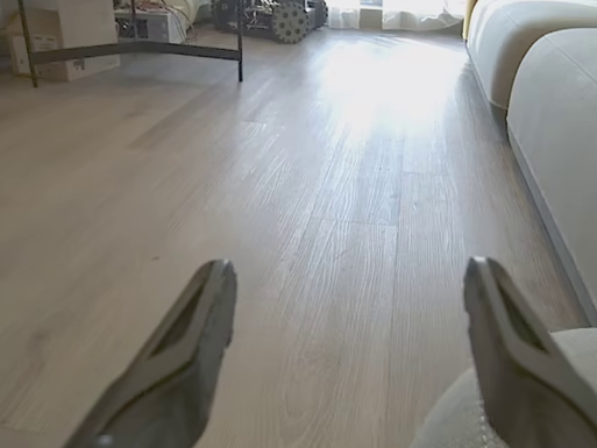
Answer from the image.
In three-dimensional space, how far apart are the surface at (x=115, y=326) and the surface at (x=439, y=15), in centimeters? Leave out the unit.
339.7
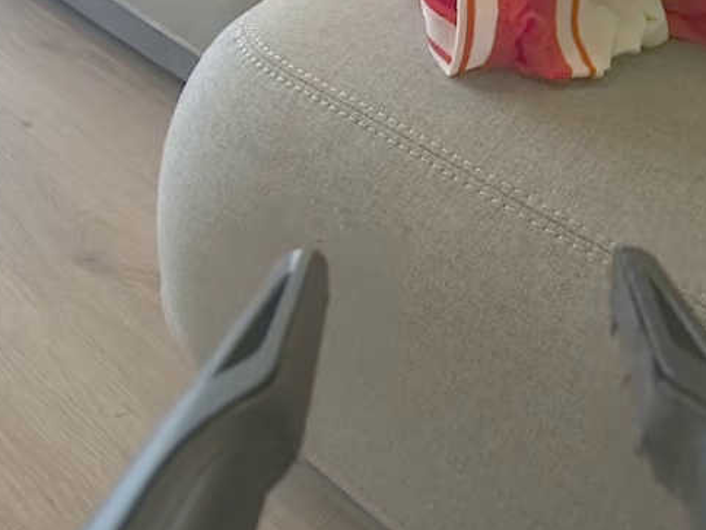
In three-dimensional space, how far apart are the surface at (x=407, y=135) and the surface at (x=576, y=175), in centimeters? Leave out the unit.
8.8
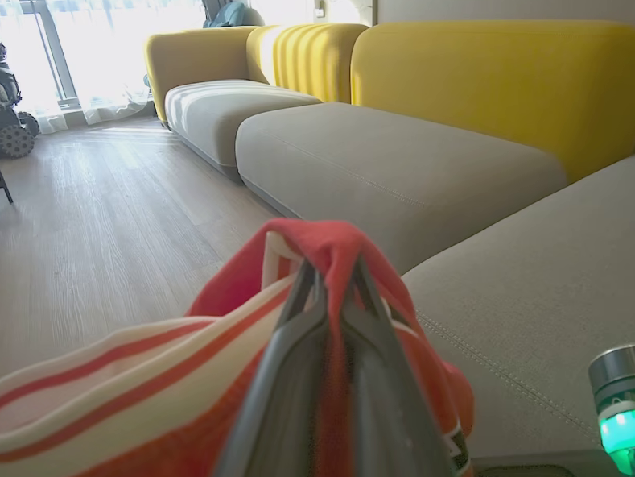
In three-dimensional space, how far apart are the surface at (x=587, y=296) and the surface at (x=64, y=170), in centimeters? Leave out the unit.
268.3
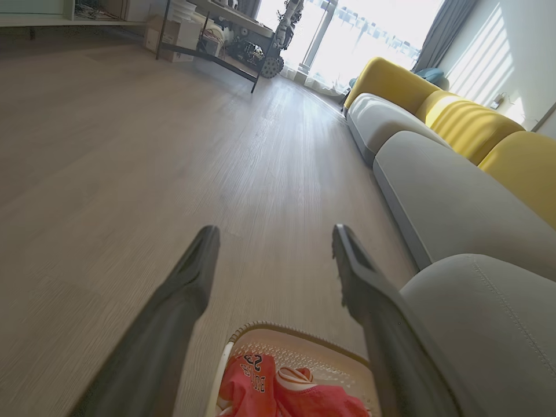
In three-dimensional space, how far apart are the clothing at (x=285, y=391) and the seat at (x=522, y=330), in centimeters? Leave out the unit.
40.8
